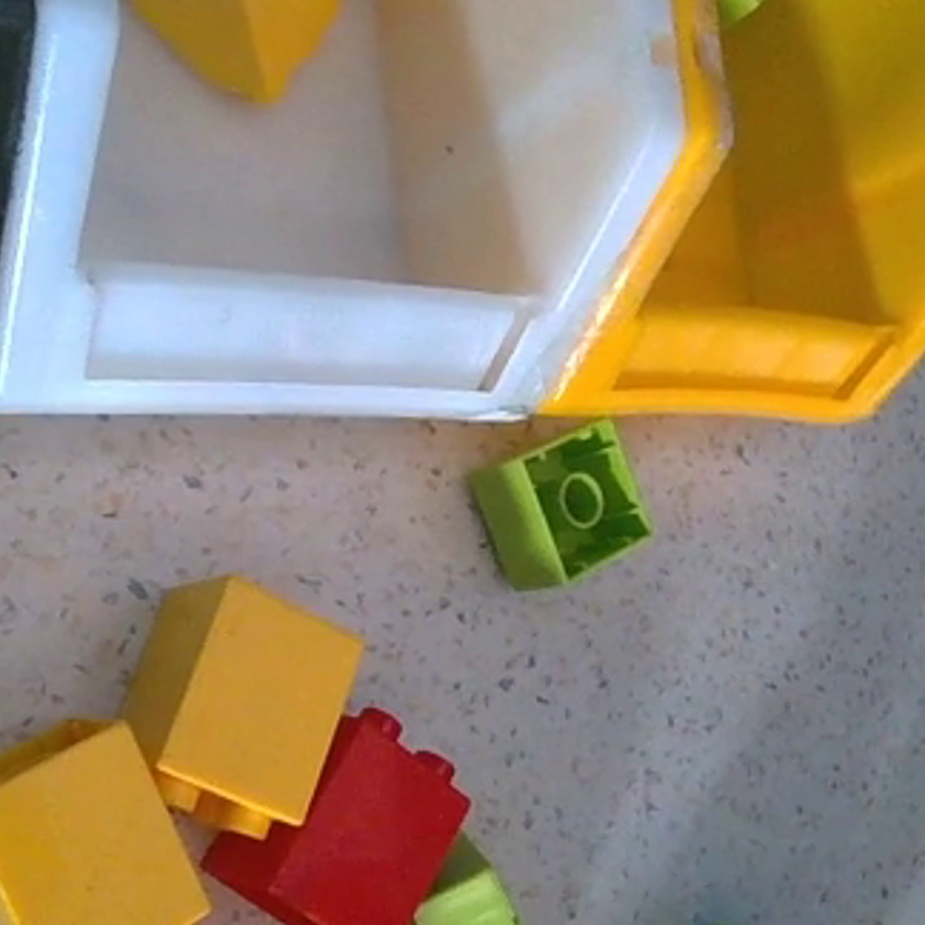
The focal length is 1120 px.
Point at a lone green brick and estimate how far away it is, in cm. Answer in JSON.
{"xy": [563, 503], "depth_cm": 25.8}
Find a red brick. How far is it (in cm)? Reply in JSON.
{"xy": [352, 835], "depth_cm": 21.4}
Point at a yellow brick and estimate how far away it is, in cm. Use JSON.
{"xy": [72, 855], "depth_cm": 18.7}
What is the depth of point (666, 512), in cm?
30.5
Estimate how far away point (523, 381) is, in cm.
23.4
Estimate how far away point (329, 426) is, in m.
0.25
